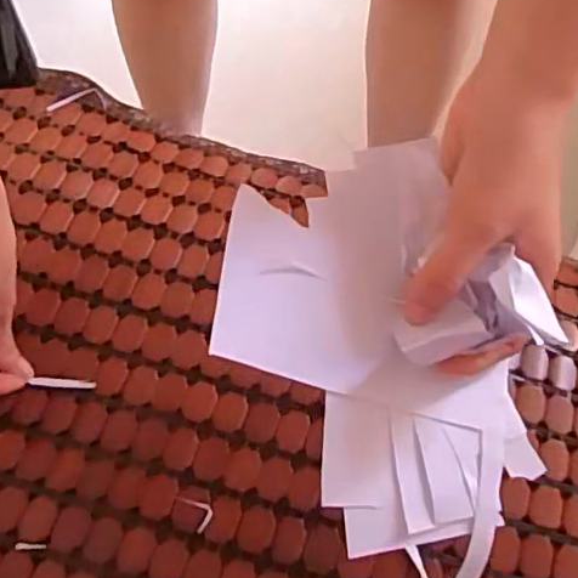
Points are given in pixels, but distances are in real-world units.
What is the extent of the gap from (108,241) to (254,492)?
0.183m

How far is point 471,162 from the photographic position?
0.927 feet

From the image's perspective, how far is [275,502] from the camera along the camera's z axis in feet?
1.236

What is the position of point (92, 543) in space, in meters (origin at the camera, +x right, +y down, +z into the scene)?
(-0.102, 0.132, 0.364)

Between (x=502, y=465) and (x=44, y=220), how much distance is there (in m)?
0.311

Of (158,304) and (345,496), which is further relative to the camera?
(158,304)

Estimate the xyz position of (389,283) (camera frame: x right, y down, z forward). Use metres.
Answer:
(0.044, -0.002, 0.304)

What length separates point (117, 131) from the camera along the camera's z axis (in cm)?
50.0

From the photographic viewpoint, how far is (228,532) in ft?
1.208

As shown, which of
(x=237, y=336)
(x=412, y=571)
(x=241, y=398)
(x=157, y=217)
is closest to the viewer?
(x=237, y=336)

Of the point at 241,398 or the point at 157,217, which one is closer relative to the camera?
the point at 241,398

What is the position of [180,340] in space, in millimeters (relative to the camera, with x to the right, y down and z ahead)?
(-65, 31, 420)

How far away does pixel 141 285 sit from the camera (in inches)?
17.10

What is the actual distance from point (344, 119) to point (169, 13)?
1.562ft

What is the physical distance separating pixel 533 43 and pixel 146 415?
0.274 meters

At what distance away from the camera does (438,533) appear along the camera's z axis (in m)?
0.294

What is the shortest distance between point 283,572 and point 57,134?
1.056 feet

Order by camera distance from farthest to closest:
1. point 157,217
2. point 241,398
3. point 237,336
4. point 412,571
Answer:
point 157,217 → point 241,398 → point 412,571 → point 237,336

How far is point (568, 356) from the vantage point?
1.397ft

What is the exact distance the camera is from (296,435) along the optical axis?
394 millimetres

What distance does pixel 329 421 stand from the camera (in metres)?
0.287

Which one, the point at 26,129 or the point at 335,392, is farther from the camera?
the point at 26,129

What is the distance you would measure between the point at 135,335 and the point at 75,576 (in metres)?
0.136
